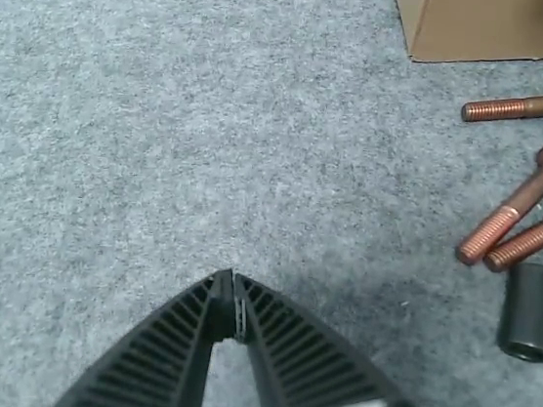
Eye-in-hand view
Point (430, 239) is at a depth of 19.5 cm.
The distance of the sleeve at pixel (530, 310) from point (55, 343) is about 18.4 cm.
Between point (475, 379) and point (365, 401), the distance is 10.9 cm.
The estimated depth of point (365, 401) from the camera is 8.0 cm.
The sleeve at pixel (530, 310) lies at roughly 16.4 cm from the camera.
